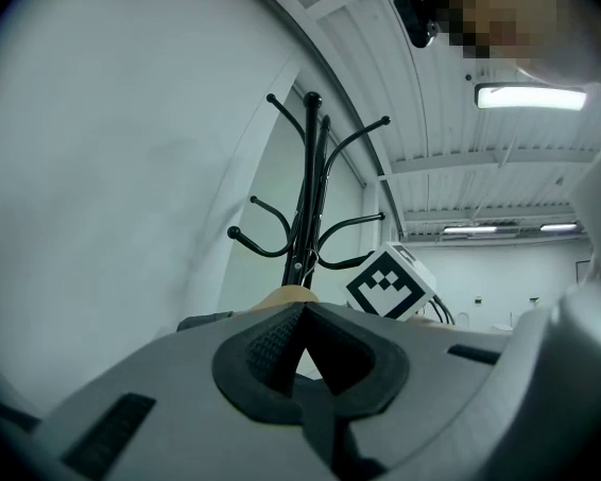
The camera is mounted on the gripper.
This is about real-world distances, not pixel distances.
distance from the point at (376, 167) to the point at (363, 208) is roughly 0.57 metres
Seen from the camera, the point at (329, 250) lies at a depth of 1.26 metres.
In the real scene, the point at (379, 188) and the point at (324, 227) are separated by 1.37 metres, point to point.
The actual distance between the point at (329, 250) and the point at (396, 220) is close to 2.75 metres.
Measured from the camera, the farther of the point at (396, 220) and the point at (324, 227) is the point at (396, 220).
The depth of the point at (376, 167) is 1.79 metres.
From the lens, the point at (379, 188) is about 2.00 metres away.
